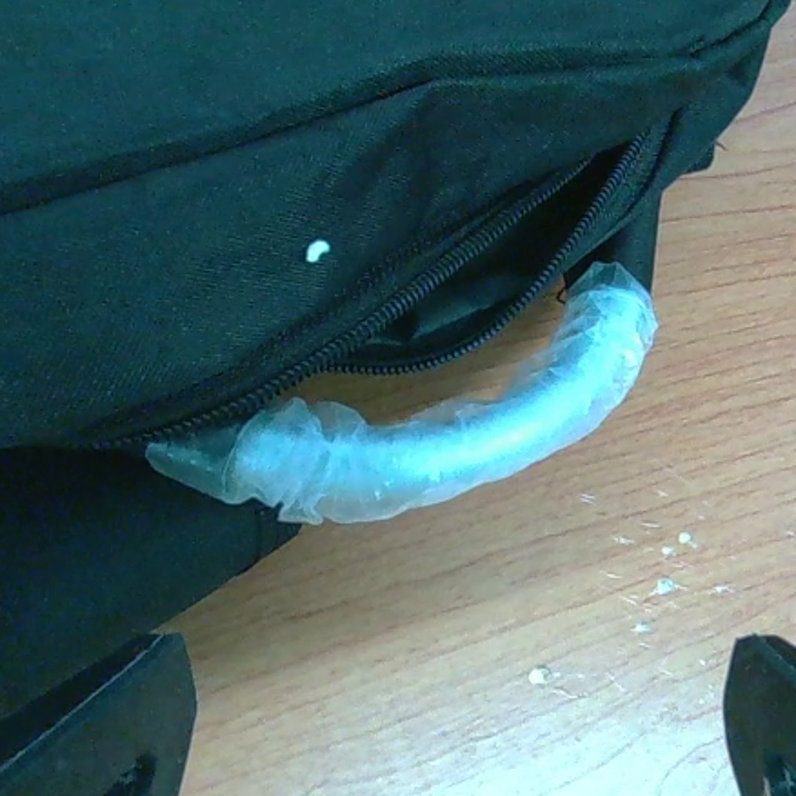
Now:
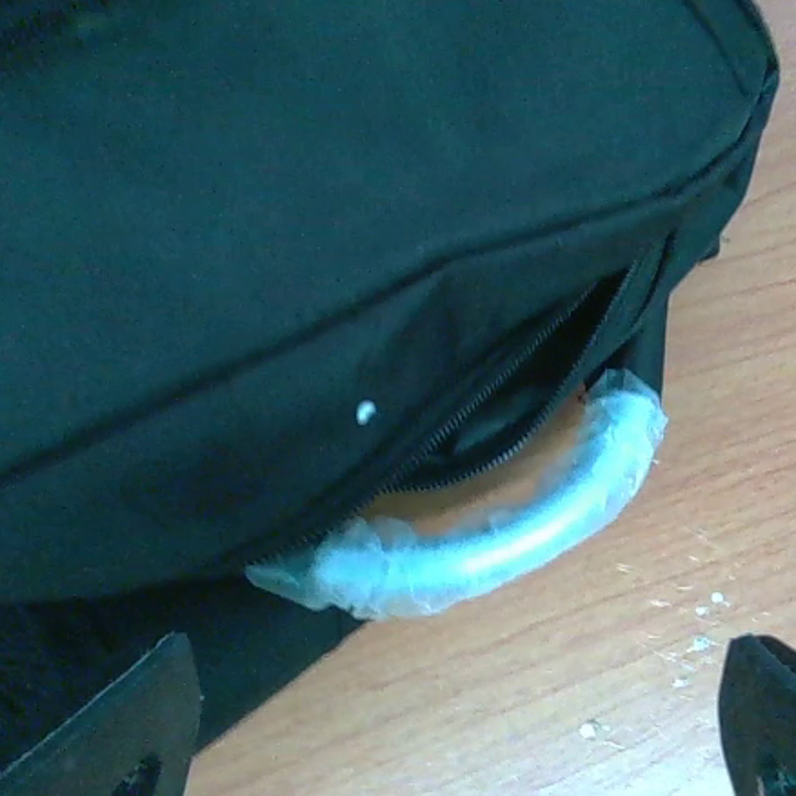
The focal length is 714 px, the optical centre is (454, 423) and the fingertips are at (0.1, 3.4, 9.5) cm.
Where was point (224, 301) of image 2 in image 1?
[142, 81]
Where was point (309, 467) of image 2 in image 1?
[241, 312]
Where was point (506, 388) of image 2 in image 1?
[478, 266]
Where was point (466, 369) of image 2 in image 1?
[438, 230]
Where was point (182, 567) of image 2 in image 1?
[55, 428]
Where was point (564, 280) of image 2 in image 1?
[559, 142]
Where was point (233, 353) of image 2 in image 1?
[149, 145]
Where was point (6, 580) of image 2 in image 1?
out of view
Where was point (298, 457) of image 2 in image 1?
[228, 295]
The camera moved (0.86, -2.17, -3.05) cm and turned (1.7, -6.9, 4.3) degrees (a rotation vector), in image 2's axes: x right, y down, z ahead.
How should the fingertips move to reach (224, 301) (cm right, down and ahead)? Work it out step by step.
In image 1: (142, 81)
Lens distortion: small
With the camera's turn undone = (142, 81) rotated by (-1.7, 6.9, -4.3) degrees = (221, 141)
Parallax in y = 141 - 301 = -160 px
Pixels from centre = 141 - 423 = -282 px
Depth = (focal length * move down - pixels from centre * move ahead) / parallax = (714 * (-2.17) - (-282) * (-3.05)) / (-160) = (-1549.38 - 860.1) / (-160) = -2409.48 / (-160) = 15.1 cm
Right of the camera = (x - centre x) * depth / focal length = (224 - 454) * 15.1 / 714 = -4.9 cm
Down from the camera = (y - centre y) * depth / focal length = (301 - 423) * 15.1 / 714 = -2.6 cm
From the fingertips = (right, down, depth) - fingertips = (-4.9, -2.6, 15.1) - (0.1, 3.4, 9.5) = (-5.0, -6.0, 5.6) cm
Would the fingertips close on that exact spot? no
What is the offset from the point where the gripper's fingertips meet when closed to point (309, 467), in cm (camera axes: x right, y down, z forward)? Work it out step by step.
In image 1: (241, 312)
Lens distortion: small
With the camera's turn undone = (241, 312) rotated by (-1.7, 6.9, -4.3) degrees = (326, 349)
Parallax in y = 349 - 467 = -118 px
Pixels from centre = 349 - 423 = -74 px
Depth = (focal length * move down - pixels from centre * move ahead) / parallax = (714 * (-2.17) - (-74) * (-3.05)) / (-118) = (-1549.38 - 225.7) / (-118) = -1775.08 / (-118) = 15.0 cm
Right of the camera = (x - centre x) * depth / focal length = (309 - 454) * 15.0 / 714 = -3.0 cm
Down from the camera = (y - centre y) * depth / focal length = (467 - 423) * 15.0 / 714 = 0.9 cm
From the fingertips = (right, down, depth) - fingertips = (-3.0, 0.9, 15.0) - (0.1, 3.4, 9.5) = (-3.1, -2.5, 5.5) cm
Would the fingertips close on that exact spot? no
